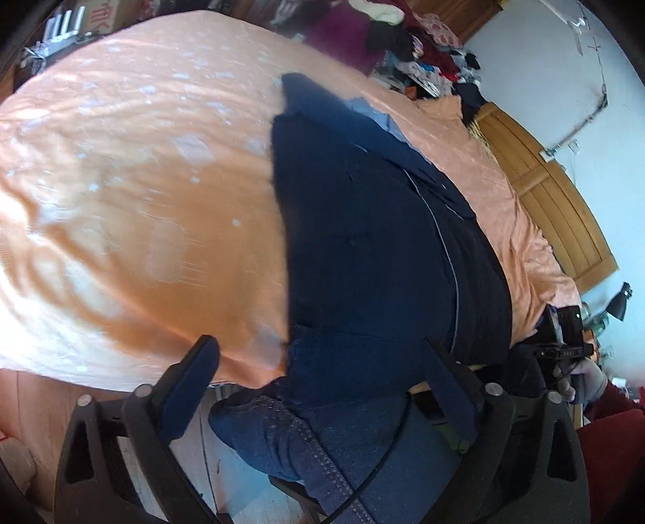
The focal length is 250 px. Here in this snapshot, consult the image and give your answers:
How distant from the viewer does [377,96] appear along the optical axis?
2.467 feet

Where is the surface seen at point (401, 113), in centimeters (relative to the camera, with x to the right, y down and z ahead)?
(31.5, -60.3, 79.2)

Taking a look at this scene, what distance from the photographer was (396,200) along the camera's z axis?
0.941 ft

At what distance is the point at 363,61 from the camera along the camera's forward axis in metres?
1.224

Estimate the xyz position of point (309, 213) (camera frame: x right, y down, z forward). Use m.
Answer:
(-0.009, -0.046, 0.200)

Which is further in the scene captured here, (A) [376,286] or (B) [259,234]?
(A) [376,286]

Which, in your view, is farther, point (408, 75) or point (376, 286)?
point (408, 75)

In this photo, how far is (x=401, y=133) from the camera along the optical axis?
530mm

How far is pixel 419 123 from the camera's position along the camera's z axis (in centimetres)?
86.7

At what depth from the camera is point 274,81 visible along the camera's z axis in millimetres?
342

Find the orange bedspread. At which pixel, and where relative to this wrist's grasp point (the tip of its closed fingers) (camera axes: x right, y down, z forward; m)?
(133, 194), offset (-0.122, -0.084, -0.007)

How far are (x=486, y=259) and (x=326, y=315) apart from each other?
1.353ft

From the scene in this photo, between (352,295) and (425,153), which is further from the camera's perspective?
(425,153)

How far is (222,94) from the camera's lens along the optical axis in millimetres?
242

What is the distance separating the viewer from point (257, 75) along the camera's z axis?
32.8cm

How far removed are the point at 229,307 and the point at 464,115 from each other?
6.317 ft

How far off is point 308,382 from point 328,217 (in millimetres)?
133

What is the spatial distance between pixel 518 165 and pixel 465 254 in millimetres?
1391
